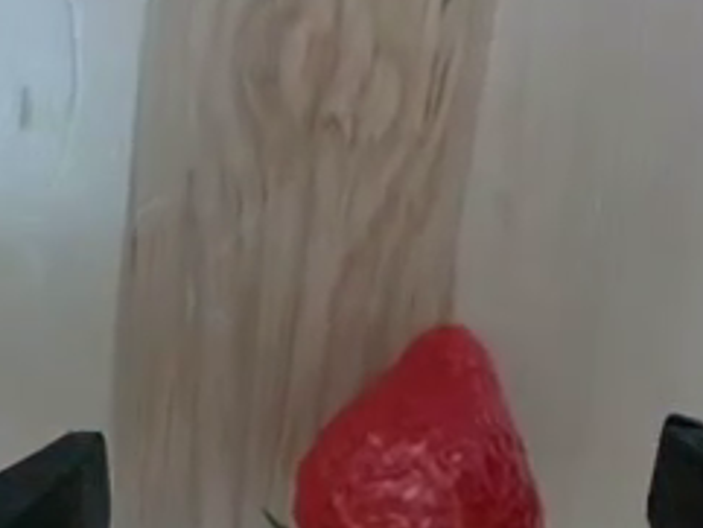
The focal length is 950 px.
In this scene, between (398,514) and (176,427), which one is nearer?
(398,514)

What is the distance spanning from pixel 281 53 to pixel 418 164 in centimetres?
2.3

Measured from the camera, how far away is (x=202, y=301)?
129mm

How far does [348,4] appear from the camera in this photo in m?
0.12

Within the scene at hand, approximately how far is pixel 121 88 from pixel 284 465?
5.7cm

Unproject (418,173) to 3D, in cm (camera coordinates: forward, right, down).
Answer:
(12.9, 0.9, -1.2)

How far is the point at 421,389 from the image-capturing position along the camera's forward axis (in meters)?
0.12

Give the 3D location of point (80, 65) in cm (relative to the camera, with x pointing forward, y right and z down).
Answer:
(12.3, -3.6, -2.6)

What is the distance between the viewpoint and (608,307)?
0.441 ft

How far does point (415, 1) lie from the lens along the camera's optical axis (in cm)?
12.6

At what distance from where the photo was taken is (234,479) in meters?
0.13

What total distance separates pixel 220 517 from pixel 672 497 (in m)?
0.06

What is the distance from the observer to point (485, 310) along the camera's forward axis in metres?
0.13

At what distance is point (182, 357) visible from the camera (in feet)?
0.43

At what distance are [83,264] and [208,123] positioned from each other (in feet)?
0.08

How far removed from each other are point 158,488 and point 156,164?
0.151 ft

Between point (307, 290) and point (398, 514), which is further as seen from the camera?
point (307, 290)

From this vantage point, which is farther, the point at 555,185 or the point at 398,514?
the point at 555,185

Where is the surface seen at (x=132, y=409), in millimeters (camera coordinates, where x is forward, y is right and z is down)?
(131, -31, 21)

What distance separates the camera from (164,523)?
13.4 cm

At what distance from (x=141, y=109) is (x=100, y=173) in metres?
0.01
